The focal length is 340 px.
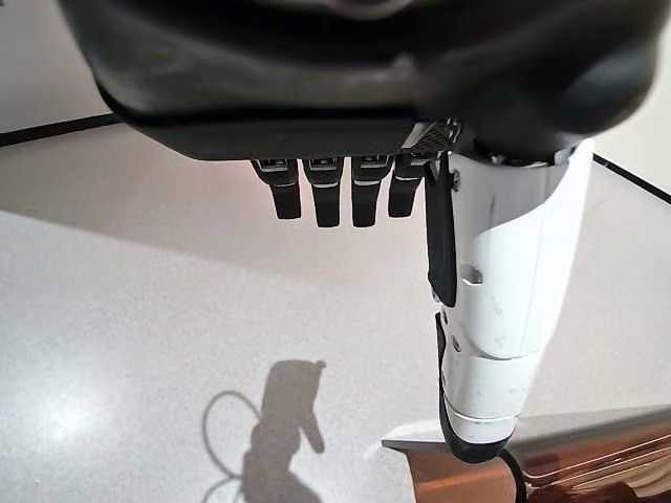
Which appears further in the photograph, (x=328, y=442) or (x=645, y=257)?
(x=645, y=257)

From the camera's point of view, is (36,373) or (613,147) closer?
(36,373)

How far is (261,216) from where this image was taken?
0.904m

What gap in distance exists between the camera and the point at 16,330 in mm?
622

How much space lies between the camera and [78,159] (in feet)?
2.965

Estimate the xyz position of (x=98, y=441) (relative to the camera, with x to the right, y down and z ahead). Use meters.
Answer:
(-0.400, 0.316, 0.545)

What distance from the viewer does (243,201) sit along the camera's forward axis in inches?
36.38

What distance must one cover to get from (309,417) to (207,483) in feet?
0.617

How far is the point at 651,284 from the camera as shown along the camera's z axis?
3.376 ft

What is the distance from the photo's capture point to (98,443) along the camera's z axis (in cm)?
54.4

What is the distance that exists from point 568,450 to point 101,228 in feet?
3.080

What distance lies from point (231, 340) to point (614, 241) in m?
1.217

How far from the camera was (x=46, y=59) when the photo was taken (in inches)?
33.42

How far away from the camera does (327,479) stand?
0.574 meters

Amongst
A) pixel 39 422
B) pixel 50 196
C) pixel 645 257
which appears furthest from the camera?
pixel 645 257

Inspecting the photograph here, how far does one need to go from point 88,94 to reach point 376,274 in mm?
966

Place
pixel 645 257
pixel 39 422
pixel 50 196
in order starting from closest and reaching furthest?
pixel 39 422, pixel 50 196, pixel 645 257

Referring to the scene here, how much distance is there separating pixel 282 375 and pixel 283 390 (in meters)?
0.028

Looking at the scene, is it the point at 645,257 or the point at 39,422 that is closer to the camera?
the point at 39,422

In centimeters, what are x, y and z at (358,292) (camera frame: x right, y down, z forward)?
(2.9, 11.3, 81.7)

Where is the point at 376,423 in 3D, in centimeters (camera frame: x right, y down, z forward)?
(5.9, 33.7, 64.3)

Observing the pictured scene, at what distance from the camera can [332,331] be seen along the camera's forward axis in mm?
742

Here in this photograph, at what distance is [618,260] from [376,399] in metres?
0.924
